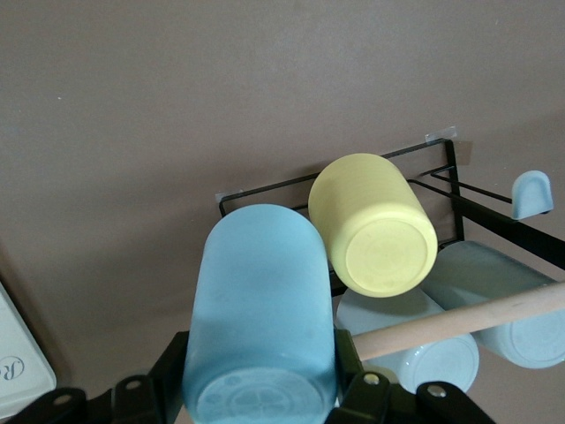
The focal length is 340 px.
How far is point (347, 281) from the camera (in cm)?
18.9
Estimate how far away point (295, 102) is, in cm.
31.2
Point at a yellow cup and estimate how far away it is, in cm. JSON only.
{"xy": [372, 221], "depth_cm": 17.7}
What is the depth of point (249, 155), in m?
0.322
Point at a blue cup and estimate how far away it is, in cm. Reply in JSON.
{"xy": [259, 366], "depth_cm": 11.6}
